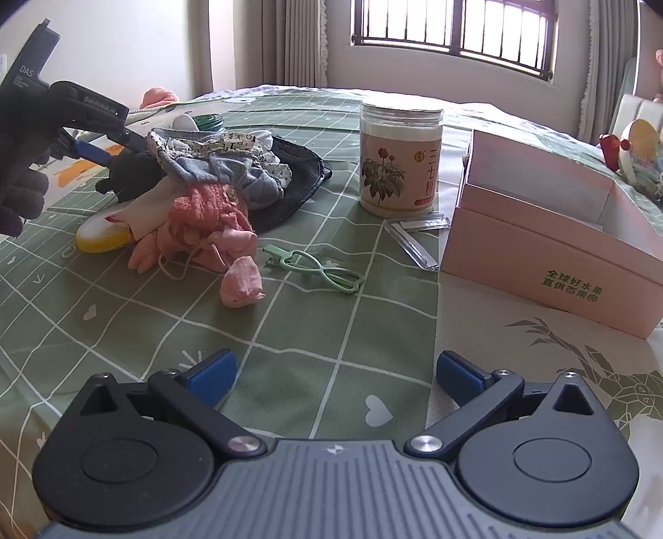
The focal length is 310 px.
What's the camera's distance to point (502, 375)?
8.6 cm
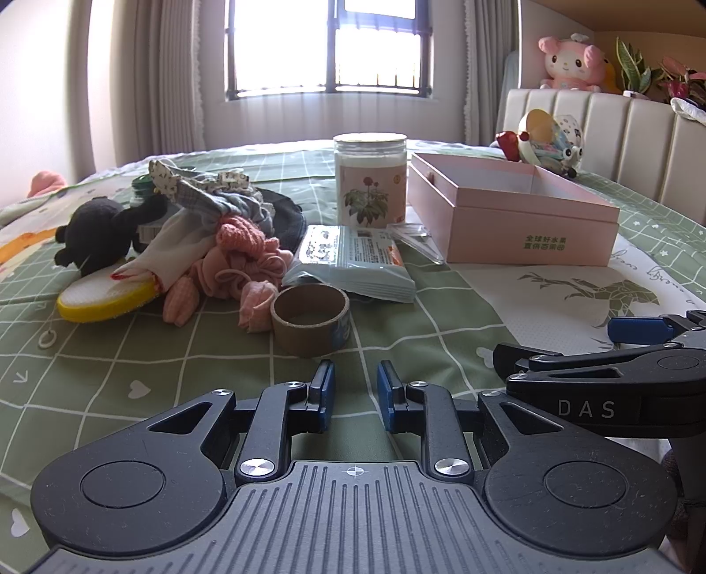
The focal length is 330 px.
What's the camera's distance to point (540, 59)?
114.1 cm
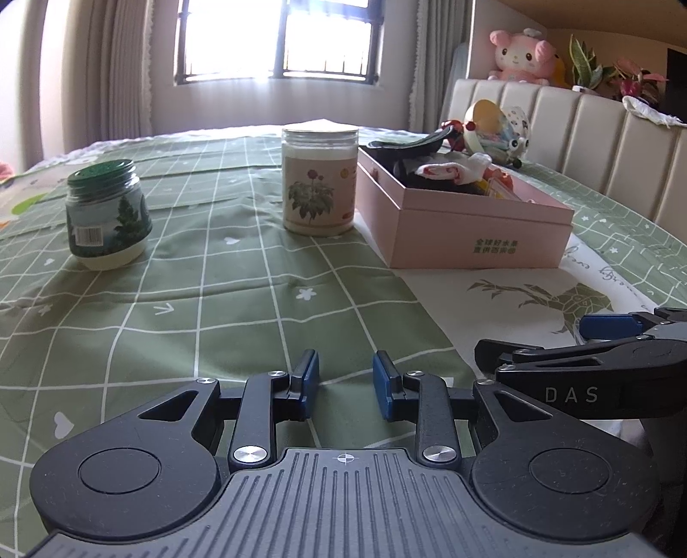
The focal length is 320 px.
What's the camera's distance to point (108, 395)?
12.3 cm
